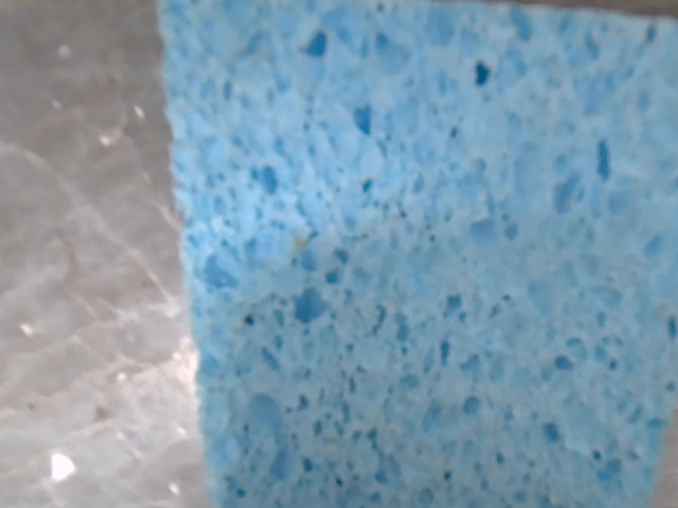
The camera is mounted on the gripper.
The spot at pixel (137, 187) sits 0.08 metres from the camera.
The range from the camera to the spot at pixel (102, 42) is 0.08 metres.
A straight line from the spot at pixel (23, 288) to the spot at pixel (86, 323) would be 0.01 metres long.
